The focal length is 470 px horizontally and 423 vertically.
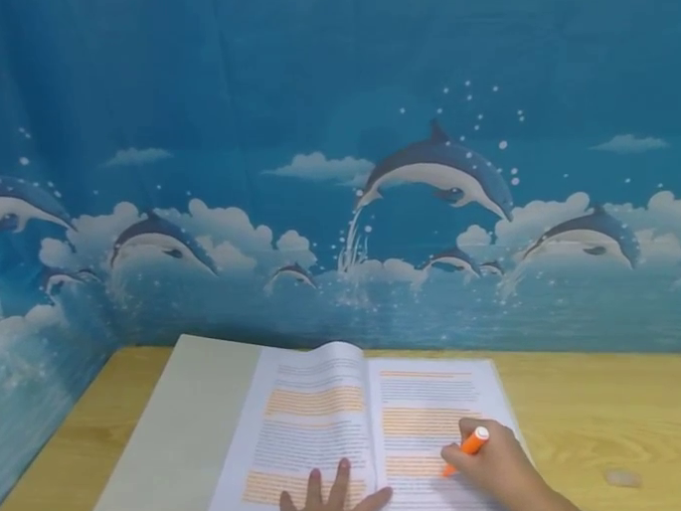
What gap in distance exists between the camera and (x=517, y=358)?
0.774m

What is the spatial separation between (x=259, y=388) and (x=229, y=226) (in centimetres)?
25.7

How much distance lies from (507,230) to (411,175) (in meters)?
0.157

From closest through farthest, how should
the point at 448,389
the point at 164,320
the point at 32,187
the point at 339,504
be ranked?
the point at 339,504 → the point at 32,187 → the point at 448,389 → the point at 164,320

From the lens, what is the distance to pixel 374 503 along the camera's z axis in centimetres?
53.4

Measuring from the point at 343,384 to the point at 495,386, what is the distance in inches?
9.02

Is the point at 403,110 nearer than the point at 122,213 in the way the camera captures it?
Yes

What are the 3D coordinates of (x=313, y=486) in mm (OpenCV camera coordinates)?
(-31, 303, 554)

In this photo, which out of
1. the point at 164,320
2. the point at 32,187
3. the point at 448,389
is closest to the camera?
the point at 32,187

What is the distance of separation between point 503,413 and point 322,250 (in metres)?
0.359

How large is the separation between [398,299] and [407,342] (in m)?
0.109

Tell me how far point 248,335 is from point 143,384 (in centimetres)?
18.6

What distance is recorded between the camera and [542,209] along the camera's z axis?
59.9cm

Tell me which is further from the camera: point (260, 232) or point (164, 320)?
point (164, 320)

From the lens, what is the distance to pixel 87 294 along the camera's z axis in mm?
724

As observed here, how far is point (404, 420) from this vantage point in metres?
0.650

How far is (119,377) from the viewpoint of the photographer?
762 mm

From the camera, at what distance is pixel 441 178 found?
57.8cm

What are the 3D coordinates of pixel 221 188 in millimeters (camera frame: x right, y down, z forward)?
(-153, -95, 612)

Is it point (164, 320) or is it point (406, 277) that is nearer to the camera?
point (406, 277)

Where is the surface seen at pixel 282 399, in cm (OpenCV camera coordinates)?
(-8.0, 22.2, 65.4)

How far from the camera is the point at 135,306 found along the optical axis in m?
0.752

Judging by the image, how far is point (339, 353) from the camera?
2.395 feet
